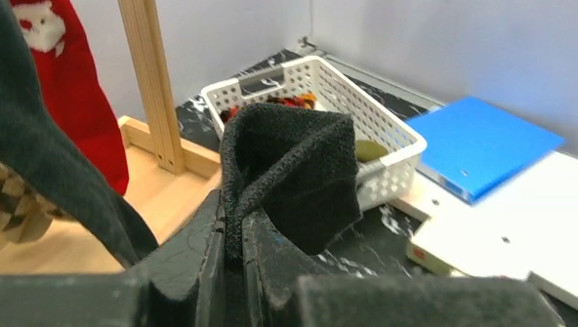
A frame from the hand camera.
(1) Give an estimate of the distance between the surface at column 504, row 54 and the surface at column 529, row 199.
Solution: ~243 mm.
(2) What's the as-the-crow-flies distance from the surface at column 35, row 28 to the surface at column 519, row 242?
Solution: ~535 mm.
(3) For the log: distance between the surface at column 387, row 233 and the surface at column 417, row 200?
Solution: ~60 mm.
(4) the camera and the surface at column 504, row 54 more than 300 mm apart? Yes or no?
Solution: Yes.
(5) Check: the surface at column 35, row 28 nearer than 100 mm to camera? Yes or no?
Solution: No.
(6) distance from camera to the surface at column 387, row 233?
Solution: ~551 mm.
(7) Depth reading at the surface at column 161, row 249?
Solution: ~91 mm.
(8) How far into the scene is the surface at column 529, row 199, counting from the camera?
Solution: ~568 mm.
